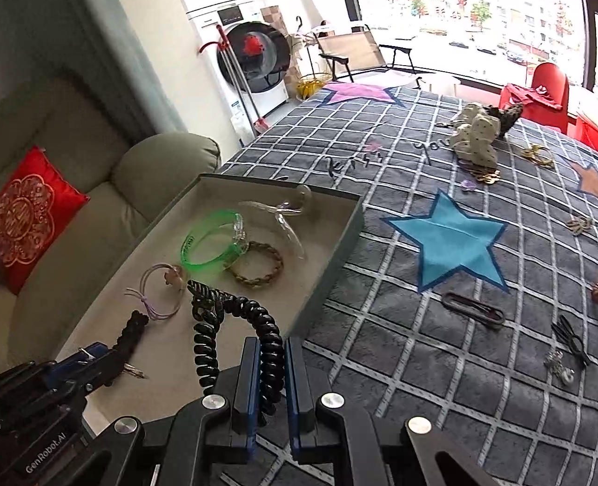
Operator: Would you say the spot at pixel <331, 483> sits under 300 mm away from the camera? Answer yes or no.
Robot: Yes
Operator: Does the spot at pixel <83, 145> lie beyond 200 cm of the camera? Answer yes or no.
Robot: No
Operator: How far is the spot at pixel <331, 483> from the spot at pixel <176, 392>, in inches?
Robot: ~5.4 in
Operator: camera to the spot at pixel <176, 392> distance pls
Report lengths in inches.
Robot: It's about 7.5 in away.
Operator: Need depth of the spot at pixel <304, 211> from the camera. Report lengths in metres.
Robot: Roughly 0.265 m.
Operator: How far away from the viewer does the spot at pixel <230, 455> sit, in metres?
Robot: Depth: 0.060 m.
